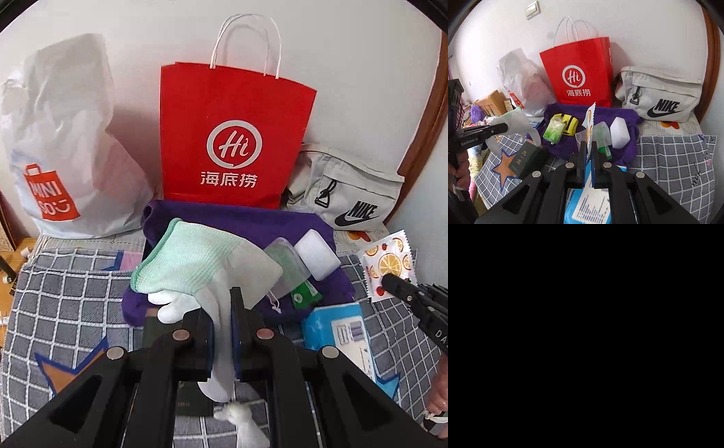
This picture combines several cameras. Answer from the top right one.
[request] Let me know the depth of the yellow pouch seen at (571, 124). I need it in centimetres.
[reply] 35.9 centimeters
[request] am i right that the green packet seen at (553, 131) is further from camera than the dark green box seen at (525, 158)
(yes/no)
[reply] yes
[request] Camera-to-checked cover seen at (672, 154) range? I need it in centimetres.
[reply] 22.9 centimeters
